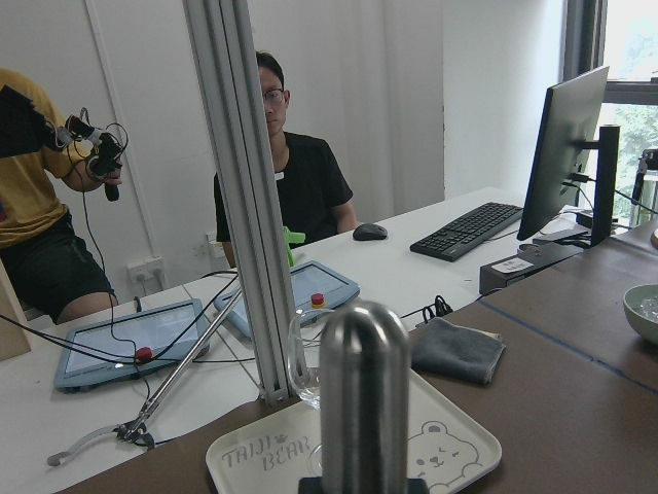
How much distance separates the camera from the spot at pixel <148, 310> (metres)? Digits only. 1.14
How far is the spot at pixel <138, 68> away from the spot at pixel <148, 310> (metres)? Digits only. 1.58
From the spot at pixel <377, 25>, how far is the spot at pixel <282, 418> (metres)? Digits only. 2.36
Distance of the spot at pixel <498, 248> relative to the spot at pixel <576, 469> (metres)? Digits only. 0.84
